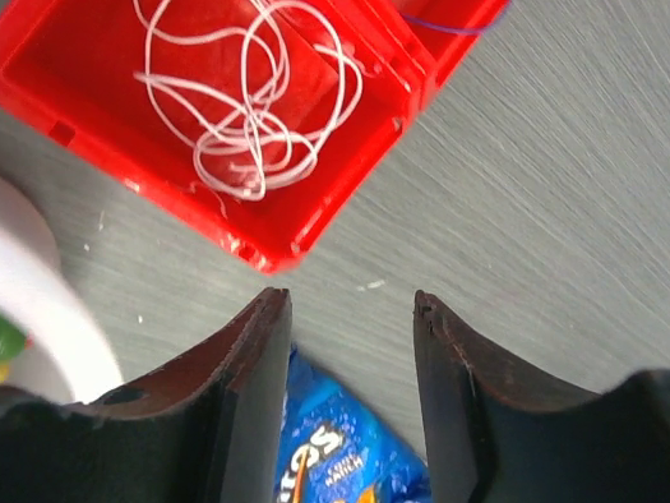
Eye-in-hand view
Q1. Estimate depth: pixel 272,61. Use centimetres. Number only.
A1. 28.1

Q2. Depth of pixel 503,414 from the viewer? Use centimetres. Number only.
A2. 6.0

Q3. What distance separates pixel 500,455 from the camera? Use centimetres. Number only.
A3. 6.1

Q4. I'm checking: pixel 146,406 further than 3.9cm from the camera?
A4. Yes.

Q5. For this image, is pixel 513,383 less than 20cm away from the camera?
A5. Yes.

